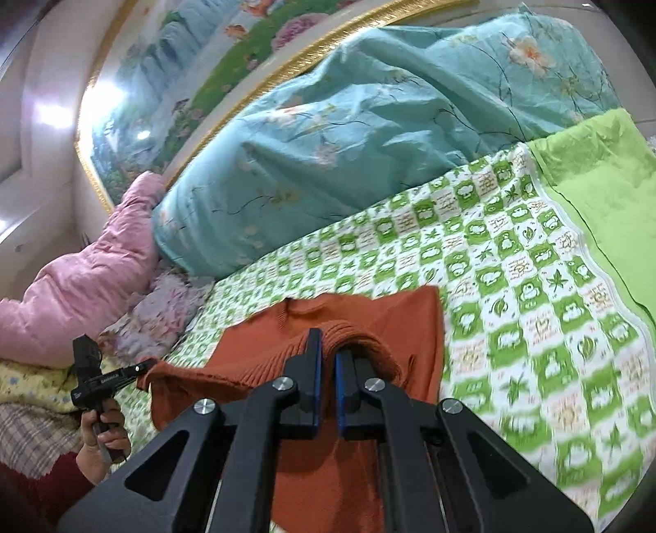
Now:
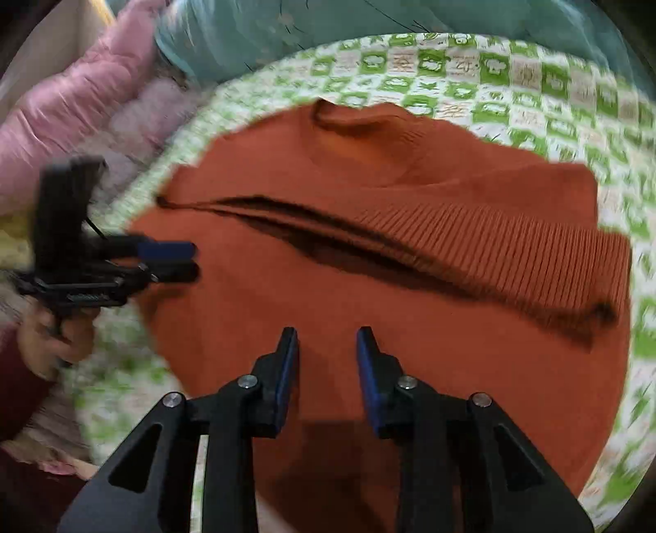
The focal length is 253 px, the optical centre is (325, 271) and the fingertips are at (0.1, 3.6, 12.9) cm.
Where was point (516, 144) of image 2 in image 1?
[399, 288]
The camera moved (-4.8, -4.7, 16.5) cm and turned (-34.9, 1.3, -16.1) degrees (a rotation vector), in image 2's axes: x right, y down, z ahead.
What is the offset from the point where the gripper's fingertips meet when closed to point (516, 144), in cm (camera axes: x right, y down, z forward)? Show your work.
Match in image 1: (399, 288)
Lens distortion: too large to triangulate
Depth by eye ≈ 15.2 cm
Right of the camera ≈ 16.6 cm
Down from the camera ≈ -11.1 cm
From the fingertips = (right, down, depth) - fingertips = (16.6, -11.1, 15.2) - (0.1, 3.6, 12.9) = (16.5, -14.7, 2.3) cm
Between the fingers? no
